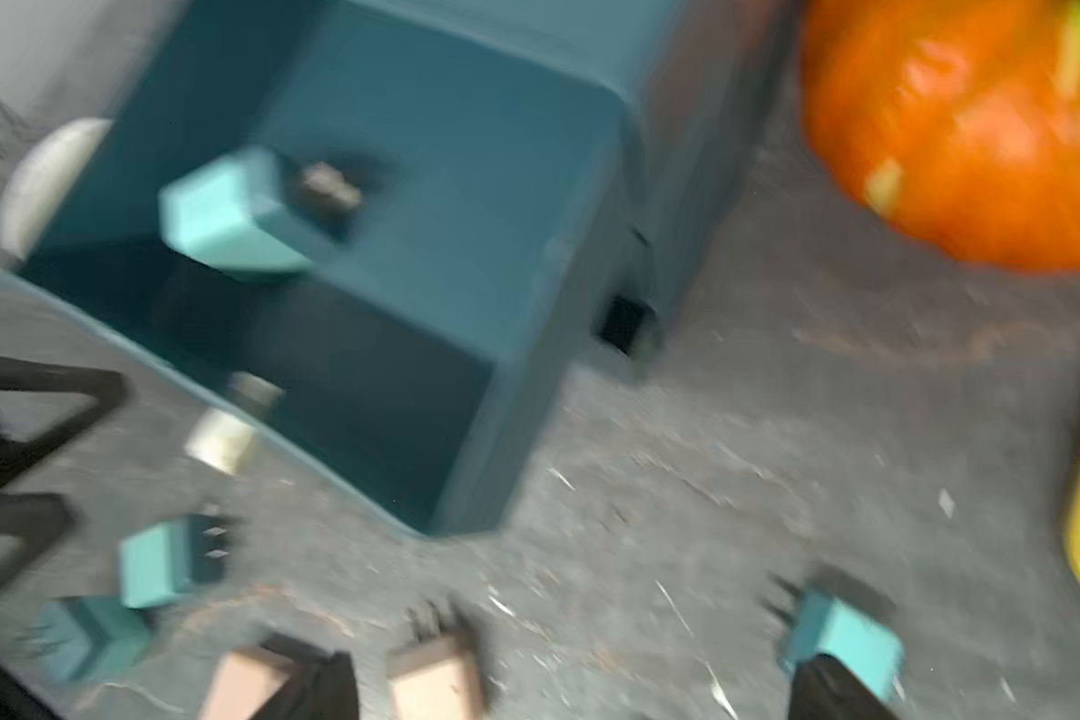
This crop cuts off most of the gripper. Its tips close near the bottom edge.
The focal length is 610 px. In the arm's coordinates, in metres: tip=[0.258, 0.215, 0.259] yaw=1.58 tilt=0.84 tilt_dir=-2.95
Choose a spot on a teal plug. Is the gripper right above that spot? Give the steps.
Teal plug: at (174, 555)
Going straight down, the gripper lands at: (667, 611)
Gap right in the image ≈ -0.288 m
Gap up in the image ≈ 0.026 m
Image right, in the arm's axes = (cos(yaw), sin(yaw)) = (cos(1.58), sin(1.58)) = (-0.009, 1.000)
Image up, in the arm's axes = (-sin(yaw), cos(yaw)) = (-1.000, -0.009)
Move = gap right × image right + gap up × image up = -0.288 × (-0.009, 1.000) + 0.026 × (-1.000, -0.009) = (-0.023, -0.288) m
Target = tip + move = (0.258, 0.215) + (-0.023, -0.288) = (0.235, -0.073) m
Distance to move = √((-0.023)² + (-0.288)²) = 0.289 m
Lined up (within 0.02 m)? 0.289 ≥ 0.02, so no
